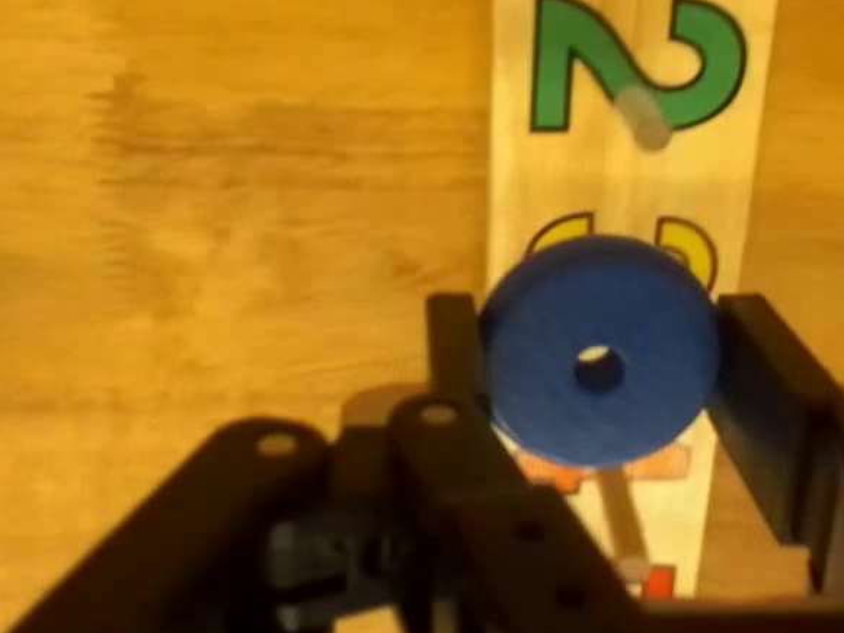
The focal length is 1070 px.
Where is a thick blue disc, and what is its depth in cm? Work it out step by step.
Pixel: (555, 315)
Endpoints: (597, 233), (606, 468)
Apparent span = √((606 − 597)² + (468 − 233)²) = 235 px
Physical span ≈ 3.6 cm
Depth = focal length × physical span ÷ apparent span = 1070 × 3.6 ÷ 235 = 16.4 cm
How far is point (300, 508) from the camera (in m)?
0.111
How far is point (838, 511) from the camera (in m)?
0.127
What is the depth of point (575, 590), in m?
0.088
